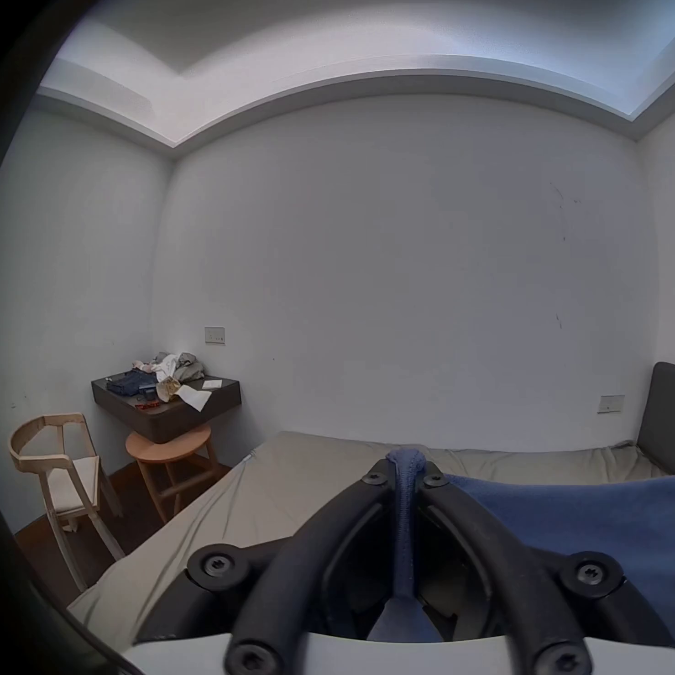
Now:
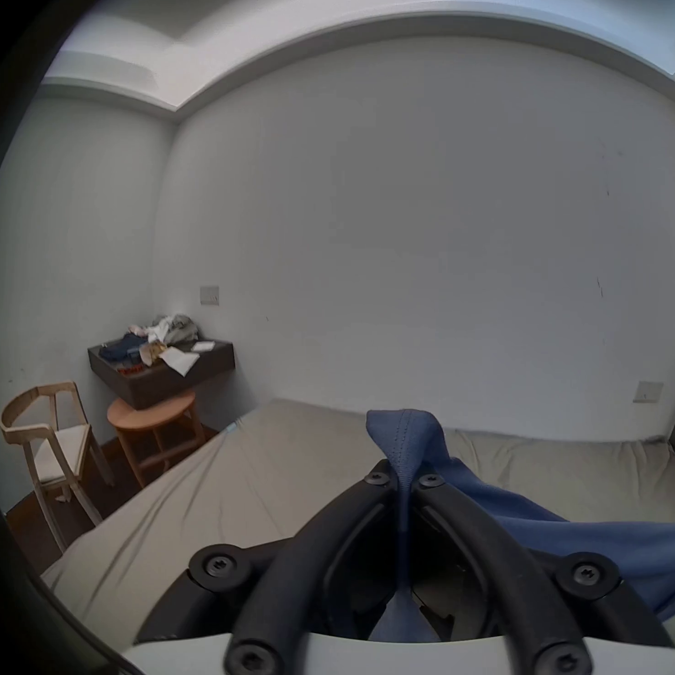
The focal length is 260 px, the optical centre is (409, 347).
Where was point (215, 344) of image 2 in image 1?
[222, 382]
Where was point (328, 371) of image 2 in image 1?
[332, 405]
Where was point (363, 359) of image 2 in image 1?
[362, 394]
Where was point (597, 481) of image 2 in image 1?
[569, 482]
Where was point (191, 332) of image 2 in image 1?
[198, 370]
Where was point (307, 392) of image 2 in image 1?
[312, 424]
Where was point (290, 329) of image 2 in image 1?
[296, 369]
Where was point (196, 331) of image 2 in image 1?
[201, 369]
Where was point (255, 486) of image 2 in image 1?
[281, 505]
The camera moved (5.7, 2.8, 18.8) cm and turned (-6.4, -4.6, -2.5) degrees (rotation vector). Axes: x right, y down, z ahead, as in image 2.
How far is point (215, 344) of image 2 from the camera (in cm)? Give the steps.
Match in image 1: (222, 382)
Lens distortion: too large to triangulate
Depth by eye ~ 109.2 cm
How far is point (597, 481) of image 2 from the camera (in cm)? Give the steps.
Match in image 1: (569, 482)
Lens distortion: too large to triangulate
Depth by eye ~ 67.2 cm
